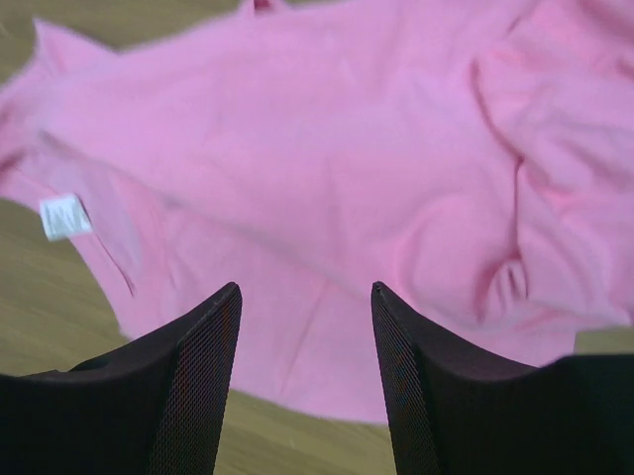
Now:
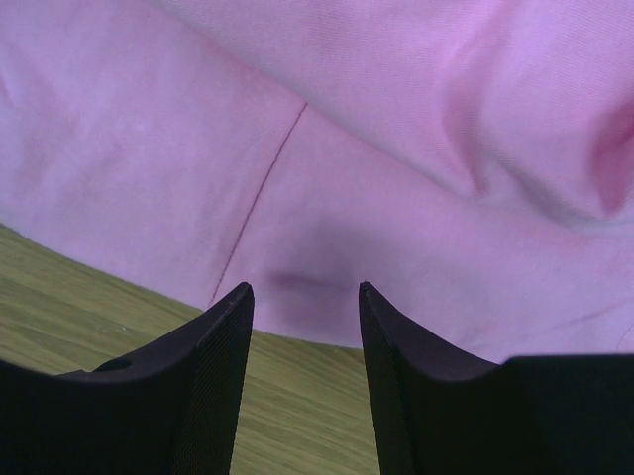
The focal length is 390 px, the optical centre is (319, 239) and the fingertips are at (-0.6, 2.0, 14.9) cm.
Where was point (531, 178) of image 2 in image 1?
[442, 307]
